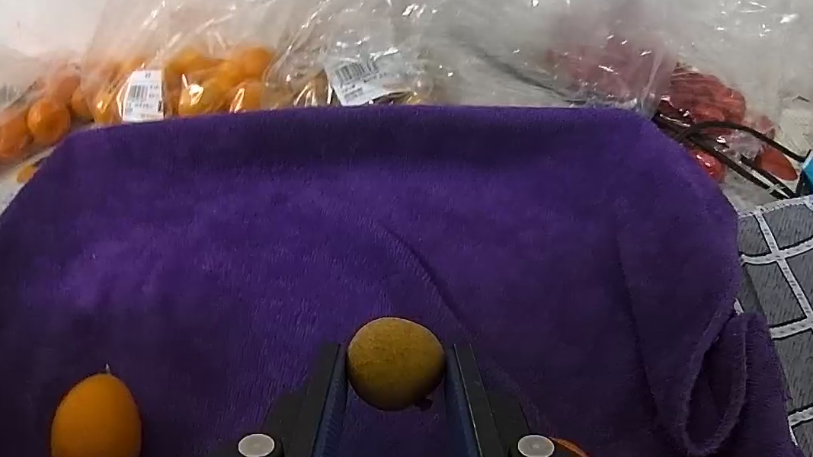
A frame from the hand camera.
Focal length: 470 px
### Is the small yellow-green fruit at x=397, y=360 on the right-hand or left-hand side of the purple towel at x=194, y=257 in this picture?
Right.

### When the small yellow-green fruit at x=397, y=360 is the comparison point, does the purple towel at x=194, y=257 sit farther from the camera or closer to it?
Farther.

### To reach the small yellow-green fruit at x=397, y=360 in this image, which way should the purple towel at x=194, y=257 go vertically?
Down.

